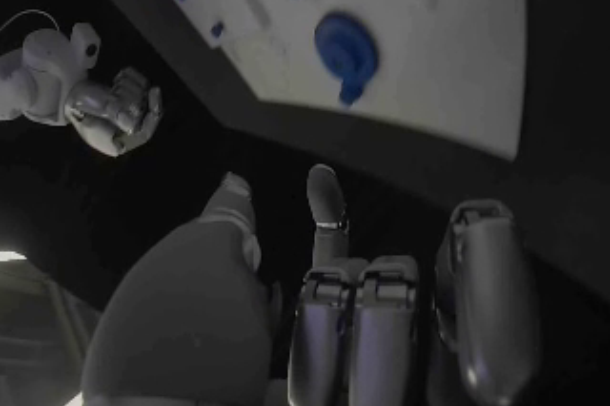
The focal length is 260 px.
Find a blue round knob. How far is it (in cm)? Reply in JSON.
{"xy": [345, 50], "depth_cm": 18.3}
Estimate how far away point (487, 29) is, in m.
0.106
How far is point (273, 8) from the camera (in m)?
0.220
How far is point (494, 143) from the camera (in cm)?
15.9
